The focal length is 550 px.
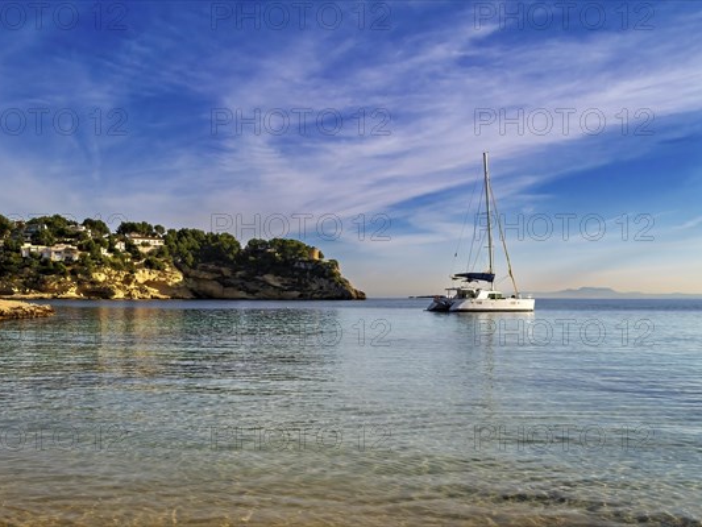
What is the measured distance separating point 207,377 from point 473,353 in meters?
15.4

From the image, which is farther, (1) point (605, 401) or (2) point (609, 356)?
(2) point (609, 356)

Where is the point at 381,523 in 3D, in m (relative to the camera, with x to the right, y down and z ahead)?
(0.41, 3.53, 7.50)

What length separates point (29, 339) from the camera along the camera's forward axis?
115 feet

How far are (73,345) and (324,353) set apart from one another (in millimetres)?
15032

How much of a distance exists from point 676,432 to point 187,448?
11.0 meters

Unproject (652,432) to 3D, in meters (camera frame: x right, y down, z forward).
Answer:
(6.99, 3.93, 12.99)

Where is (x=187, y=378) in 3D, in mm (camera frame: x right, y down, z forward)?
(-5898, 4169, 19866)

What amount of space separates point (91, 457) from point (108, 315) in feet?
211

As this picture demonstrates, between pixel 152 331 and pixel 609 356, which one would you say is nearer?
pixel 609 356

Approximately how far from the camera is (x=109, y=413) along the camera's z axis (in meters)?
13.9

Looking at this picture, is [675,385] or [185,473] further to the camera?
[675,385]

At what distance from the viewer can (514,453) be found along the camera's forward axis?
10.9 meters

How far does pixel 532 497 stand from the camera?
8612 millimetres

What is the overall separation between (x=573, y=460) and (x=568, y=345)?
1090 inches

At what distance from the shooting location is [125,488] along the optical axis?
8.58m

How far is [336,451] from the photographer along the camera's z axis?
424 inches

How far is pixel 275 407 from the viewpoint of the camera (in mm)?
14999

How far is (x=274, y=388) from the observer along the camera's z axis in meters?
18.2

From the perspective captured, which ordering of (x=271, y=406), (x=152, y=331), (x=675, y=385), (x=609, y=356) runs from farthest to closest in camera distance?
(x=152, y=331) > (x=609, y=356) > (x=675, y=385) > (x=271, y=406)

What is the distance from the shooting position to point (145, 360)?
25.4 meters

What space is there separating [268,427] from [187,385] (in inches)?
267

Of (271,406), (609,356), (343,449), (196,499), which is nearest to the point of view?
(196,499)
